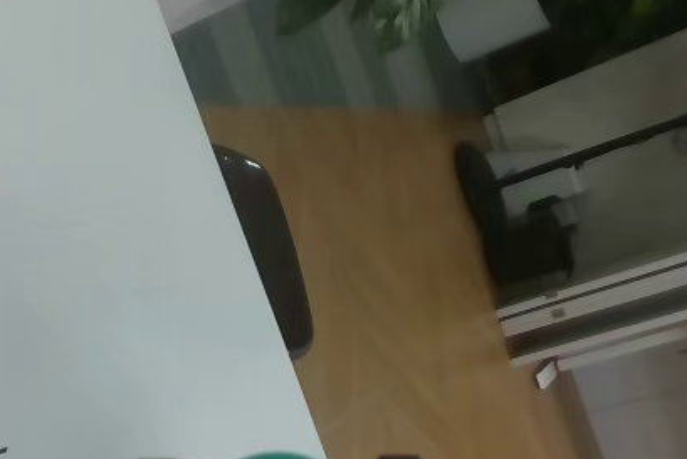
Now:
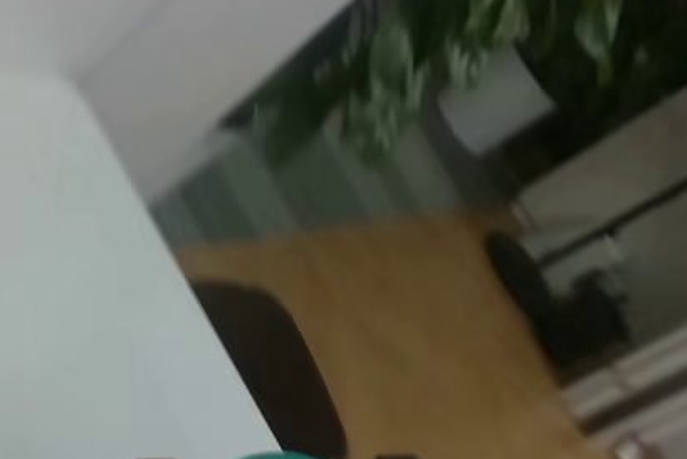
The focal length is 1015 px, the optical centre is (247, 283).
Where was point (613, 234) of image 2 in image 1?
[579, 166]
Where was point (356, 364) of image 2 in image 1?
[313, 251]
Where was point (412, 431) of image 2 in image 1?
[354, 326]
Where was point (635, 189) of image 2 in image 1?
[610, 124]
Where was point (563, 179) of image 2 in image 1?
[542, 101]
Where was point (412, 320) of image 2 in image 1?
[372, 217]
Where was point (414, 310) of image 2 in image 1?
[375, 207]
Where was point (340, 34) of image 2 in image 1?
out of view
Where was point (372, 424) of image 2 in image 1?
[317, 313]
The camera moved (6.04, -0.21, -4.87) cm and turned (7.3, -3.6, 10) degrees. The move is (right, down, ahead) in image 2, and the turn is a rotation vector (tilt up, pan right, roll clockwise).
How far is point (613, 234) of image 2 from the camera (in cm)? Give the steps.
Same point in image 1: (579, 166)
Lens distortion: small
Without the rotation = (579, 166) rotated by (-7.3, 3.6, -10) degrees = (632, 232)
Shift in x = 632 - 613 = 19 px
Pixels from centre = 632 - 247 = 385 px
Depth = (focal length * move right - pixels from centre * move ahead) / shift = (1015 * 6.04 - 385 * (-4.87)) / 19 = (6130.6 - (-1874.95)) / 19 = 8005.55 / 19 = 421.3 cm
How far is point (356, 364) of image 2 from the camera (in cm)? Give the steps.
Same point in image 1: (313, 251)
Lens distortion: small
Without the rotation = (313, 251) rotated by (-7.3, 3.6, -10) degrees = (382, 363)
Shift in x = 382 - 356 = 26 px
Pixels from centre = 382 - 247 = 135 px
Depth = (focal length * move right - pixels from centre * move ahead) / shift = (1015 * 6.04 - 135 * (-4.87)) / 26 = (6130.6 - (-657.45)) / 26 = 6788.05 / 26 = 261.1 cm
